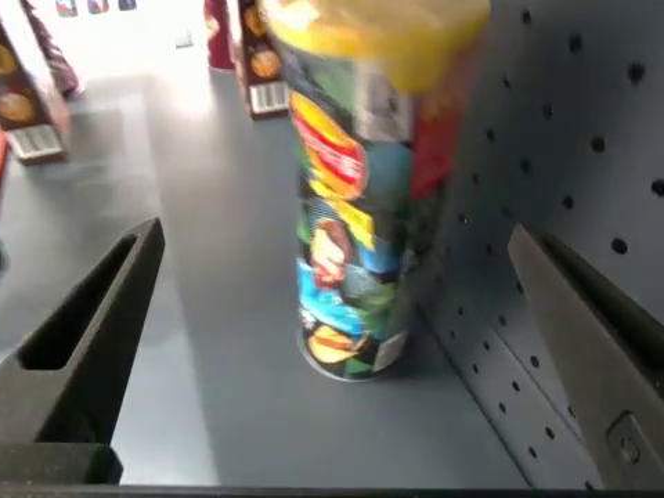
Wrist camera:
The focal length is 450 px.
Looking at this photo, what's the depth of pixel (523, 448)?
24.5 cm
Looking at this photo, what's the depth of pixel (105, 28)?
62.4 cm
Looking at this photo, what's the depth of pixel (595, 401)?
8.9 cm
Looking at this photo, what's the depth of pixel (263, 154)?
43.2 cm
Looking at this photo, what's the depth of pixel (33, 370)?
7.1 cm
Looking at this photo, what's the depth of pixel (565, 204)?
17.6 cm
